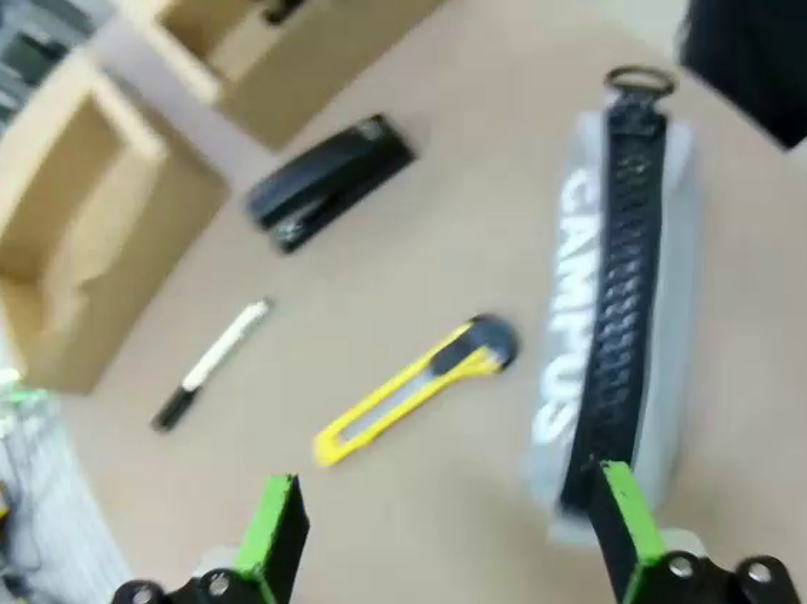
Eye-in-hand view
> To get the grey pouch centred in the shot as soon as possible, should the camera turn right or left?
right
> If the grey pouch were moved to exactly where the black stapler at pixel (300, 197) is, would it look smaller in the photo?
yes
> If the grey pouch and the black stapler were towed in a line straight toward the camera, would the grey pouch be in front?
yes
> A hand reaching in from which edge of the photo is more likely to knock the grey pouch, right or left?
right
